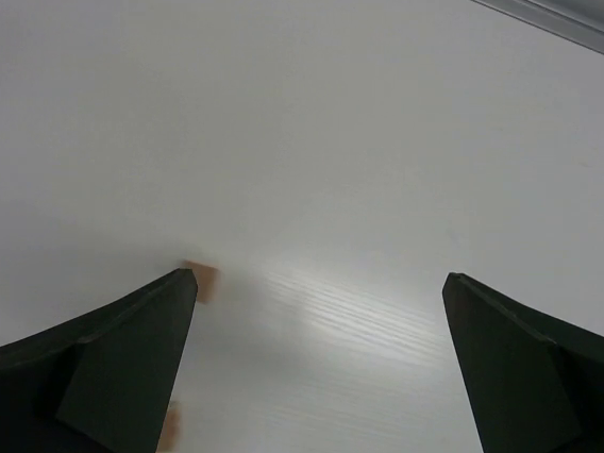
Question: What's the z-distance of pixel (565,338) from the camera?
Options: 40 mm | 83 mm | 171 mm
Answer: 83 mm

Question: what is distance of pixel (71,56) to the camera
Options: 551 mm | 775 mm | 278 mm | 391 mm
Answer: 391 mm

Question: Is pixel (479,153) more in the foreground than pixel (43,432)?
Options: Yes | No
Answer: No

Question: i need the depth for pixel (445,379)
Options: 582 mm | 1333 mm | 881 mm | 385 mm
Answer: 385 mm

Question: Find the distance between pixel (459,61) and the camera.
Options: 312 mm | 440 mm | 221 mm | 156 mm
Answer: 440 mm

